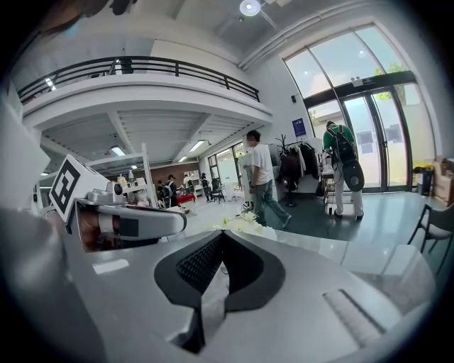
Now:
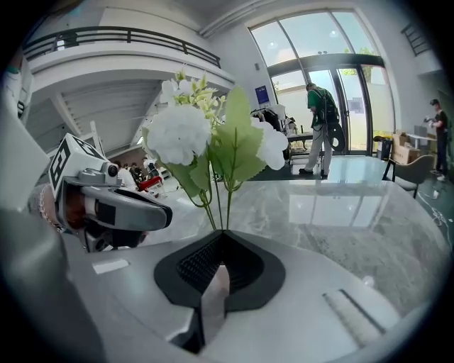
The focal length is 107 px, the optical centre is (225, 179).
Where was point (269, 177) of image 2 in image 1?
[301, 214]
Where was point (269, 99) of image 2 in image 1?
[306, 132]
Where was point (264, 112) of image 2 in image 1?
[301, 145]
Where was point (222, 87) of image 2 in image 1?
[260, 120]
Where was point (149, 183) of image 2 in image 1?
[183, 199]
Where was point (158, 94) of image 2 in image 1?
[202, 123]
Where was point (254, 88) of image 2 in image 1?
[291, 120]
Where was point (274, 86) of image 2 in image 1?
[310, 118]
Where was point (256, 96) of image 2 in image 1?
[293, 129]
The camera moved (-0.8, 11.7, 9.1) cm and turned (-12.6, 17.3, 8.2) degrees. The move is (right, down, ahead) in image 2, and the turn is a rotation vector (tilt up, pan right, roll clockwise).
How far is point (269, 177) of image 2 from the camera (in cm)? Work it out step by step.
Same point in image 1: (301, 214)
Lens distortion: too large to triangulate
Depth ~ 220.2 cm
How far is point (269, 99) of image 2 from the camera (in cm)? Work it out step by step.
Same point in image 1: (306, 132)
Lens distortion: too large to triangulate
Depth ~ 230.1 cm
